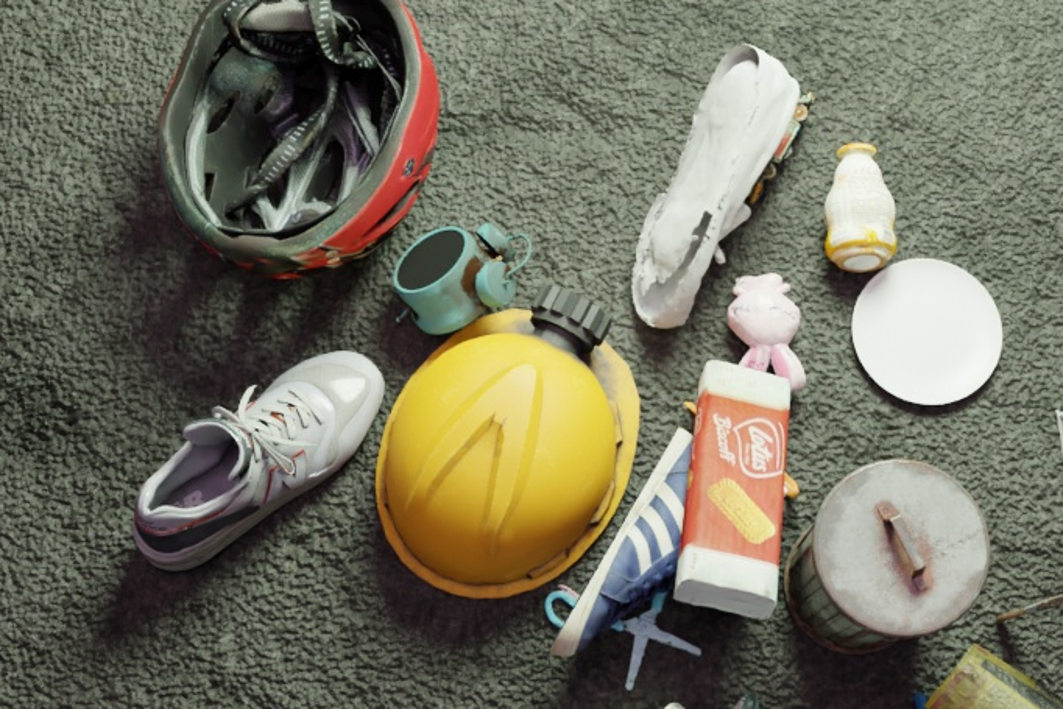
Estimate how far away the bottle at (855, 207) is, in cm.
126.3
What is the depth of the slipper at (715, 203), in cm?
121.9
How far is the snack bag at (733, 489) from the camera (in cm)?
113.0
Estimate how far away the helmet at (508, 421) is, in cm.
114.8
